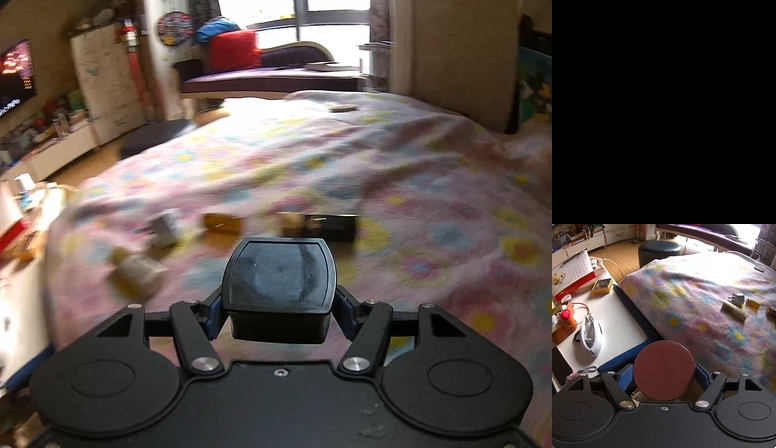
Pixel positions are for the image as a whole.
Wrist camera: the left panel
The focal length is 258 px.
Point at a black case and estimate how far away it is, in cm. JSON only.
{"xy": [339, 228], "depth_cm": 24.0}
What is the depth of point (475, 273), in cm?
18.6
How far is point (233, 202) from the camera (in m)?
0.322
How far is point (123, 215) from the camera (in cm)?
31.9
